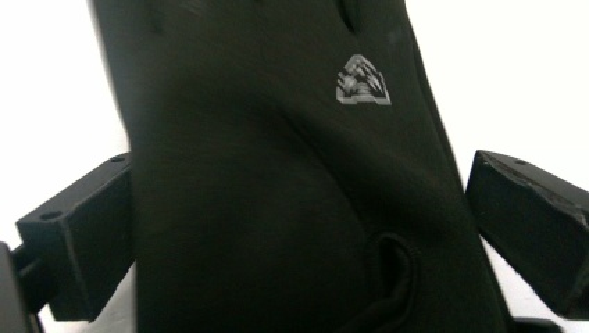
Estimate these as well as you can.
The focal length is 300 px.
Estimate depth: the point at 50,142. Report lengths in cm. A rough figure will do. Around 10 cm.
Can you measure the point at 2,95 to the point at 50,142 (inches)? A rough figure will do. They're about 1 in apart.
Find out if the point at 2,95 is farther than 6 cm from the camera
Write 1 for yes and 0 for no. 1
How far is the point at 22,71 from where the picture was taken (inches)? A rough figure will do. Close to 4 in.
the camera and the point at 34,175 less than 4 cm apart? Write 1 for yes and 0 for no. 0
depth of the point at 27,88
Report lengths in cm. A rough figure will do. Somewhere near 11 cm.
